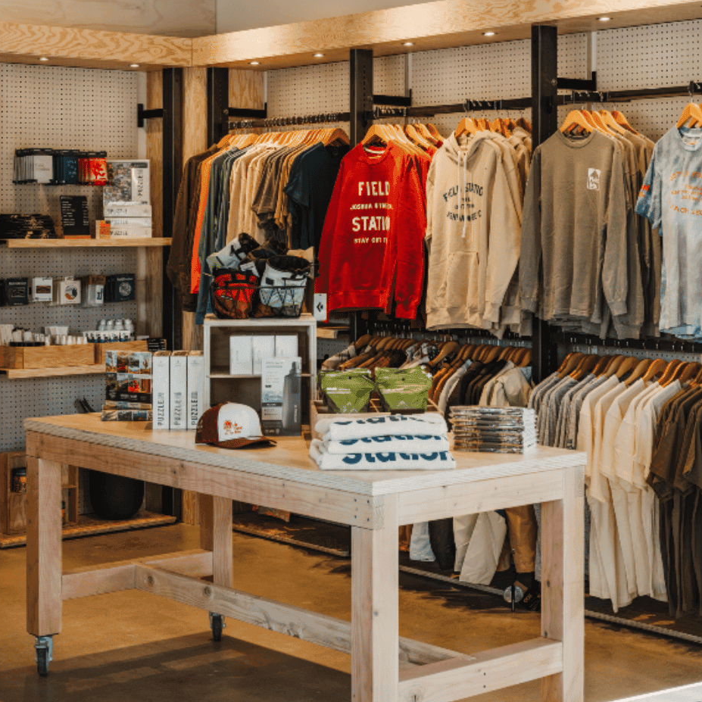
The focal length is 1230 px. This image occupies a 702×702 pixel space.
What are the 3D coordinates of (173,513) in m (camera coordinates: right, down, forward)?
(-1.09, 1.00, 7.56)

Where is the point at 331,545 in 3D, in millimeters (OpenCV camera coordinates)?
(-106, 1052, 6648)

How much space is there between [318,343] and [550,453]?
3.64 m

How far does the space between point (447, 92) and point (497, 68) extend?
362 millimetres

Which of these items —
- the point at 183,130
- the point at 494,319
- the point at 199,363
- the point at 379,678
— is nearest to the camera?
the point at 379,678

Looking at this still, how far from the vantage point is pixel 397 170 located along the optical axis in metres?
6.09

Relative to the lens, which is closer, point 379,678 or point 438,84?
point 379,678

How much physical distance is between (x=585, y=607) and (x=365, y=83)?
9.53 feet

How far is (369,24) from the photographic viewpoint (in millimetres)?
6233

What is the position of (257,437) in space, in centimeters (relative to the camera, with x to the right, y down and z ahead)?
(-31, 29, 412)

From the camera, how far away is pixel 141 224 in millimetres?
7328

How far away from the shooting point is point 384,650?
3.41 m

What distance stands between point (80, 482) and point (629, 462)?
3717 millimetres

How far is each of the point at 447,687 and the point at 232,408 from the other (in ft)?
3.80

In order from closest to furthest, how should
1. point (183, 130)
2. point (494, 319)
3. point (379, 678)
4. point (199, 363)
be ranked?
point (379, 678) → point (199, 363) → point (494, 319) → point (183, 130)

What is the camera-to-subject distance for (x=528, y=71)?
6.19 metres

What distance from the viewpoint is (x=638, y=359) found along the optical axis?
215 inches

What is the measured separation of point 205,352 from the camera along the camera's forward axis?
447cm

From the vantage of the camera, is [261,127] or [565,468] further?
[261,127]

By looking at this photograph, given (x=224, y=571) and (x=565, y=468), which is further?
(x=224, y=571)

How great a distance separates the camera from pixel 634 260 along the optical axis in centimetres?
518

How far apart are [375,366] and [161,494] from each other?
2.10 m

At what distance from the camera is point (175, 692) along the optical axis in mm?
4493
